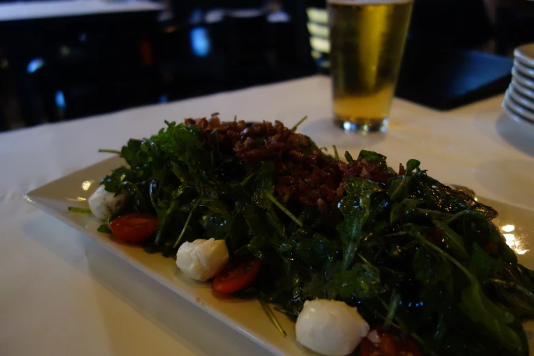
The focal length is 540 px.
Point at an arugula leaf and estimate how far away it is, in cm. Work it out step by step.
Location: (480, 305)
Opposite edges: (413, 226), (522, 353)
Apparent size = sqrt((522 - 413)^2 + (353 - 226)^2) = 167 px
Actual size ≈ 7.1 cm
Distance = focal length * actual size / apparent size = 540 * 7.1 / 167 = 23.0 cm
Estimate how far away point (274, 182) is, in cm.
30.9
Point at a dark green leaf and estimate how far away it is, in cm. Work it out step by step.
Location: (354, 214)
Opposite edges: (344, 269), (361, 179)
Apparent size = sqrt((361 - 344)^2 + (269 - 179)^2) = 92 px
Actual size ≈ 4.5 cm
Distance = focal length * actual size / apparent size = 540 * 4.5 / 92 = 26.4 cm
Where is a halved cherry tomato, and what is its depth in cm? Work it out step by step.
Location: (134, 227)
Opposite edges: (110, 229), (157, 224)
Apparent size = sqrt((157 - 110)^2 + (229 - 224)^2) = 47 px
Actual size ≈ 2.7 cm
Distance = focal length * actual size / apparent size = 540 * 2.7 / 47 = 31.0 cm
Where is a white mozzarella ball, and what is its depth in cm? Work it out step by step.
Location: (330, 327)
Opposite edges: (297, 321), (367, 333)
Apparent size = sqrt((367 - 297)^2 + (333 - 321)^2) = 71 px
Actual size ≈ 3.1 cm
Distance = focal length * actual size / apparent size = 540 * 3.1 / 71 = 23.6 cm
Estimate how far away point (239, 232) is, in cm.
30.0
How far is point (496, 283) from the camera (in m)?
0.25
